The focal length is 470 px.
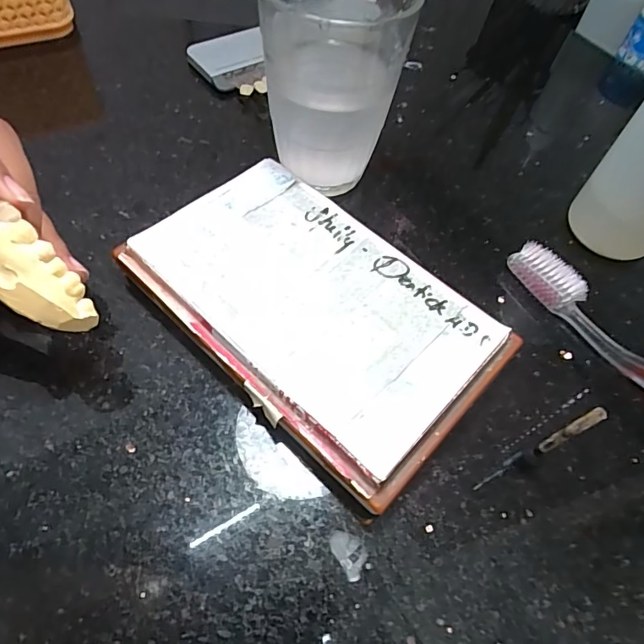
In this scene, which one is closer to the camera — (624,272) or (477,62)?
(624,272)

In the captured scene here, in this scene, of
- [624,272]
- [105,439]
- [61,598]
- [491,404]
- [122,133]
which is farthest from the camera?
[122,133]

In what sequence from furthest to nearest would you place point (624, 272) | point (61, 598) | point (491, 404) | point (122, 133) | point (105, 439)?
point (122, 133) → point (624, 272) → point (491, 404) → point (105, 439) → point (61, 598)

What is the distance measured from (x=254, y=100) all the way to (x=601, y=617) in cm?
30.5

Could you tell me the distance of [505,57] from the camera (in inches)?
18.54

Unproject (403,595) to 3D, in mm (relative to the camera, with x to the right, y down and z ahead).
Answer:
(28, 93, 160)

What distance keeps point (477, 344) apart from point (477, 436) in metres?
0.038

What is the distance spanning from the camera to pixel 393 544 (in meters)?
0.168

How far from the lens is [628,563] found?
0.171 m

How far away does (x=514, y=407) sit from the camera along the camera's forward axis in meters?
0.200

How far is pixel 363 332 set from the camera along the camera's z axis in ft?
0.616

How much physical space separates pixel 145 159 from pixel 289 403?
171 mm

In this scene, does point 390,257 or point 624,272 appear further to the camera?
point 624,272

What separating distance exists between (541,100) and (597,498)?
40.2 centimetres

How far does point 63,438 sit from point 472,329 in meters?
0.165

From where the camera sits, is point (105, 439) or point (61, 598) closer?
point (61, 598)

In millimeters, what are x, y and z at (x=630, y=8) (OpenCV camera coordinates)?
(224, -229, 344)

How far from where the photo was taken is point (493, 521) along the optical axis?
0.174 m

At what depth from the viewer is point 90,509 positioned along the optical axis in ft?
0.544

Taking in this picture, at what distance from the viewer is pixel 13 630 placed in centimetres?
14.6

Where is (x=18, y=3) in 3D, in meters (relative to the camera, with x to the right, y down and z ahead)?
(-0.185, -0.193, 0.287)

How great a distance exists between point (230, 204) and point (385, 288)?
0.269 ft

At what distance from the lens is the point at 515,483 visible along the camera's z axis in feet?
0.598
